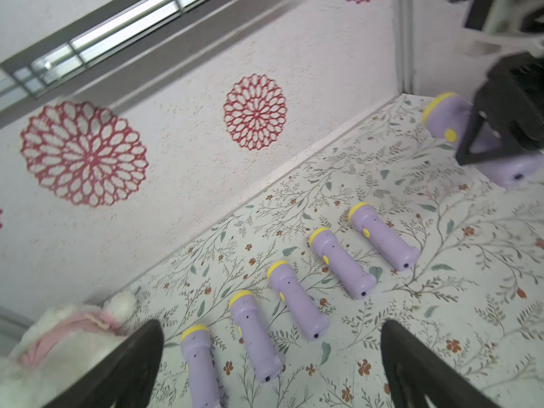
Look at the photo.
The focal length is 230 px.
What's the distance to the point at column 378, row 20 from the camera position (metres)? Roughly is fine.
0.58 m

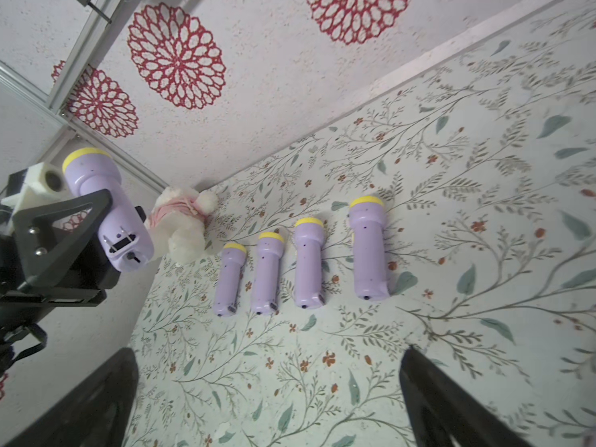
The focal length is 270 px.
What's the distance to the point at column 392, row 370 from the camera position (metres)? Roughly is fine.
0.29 m

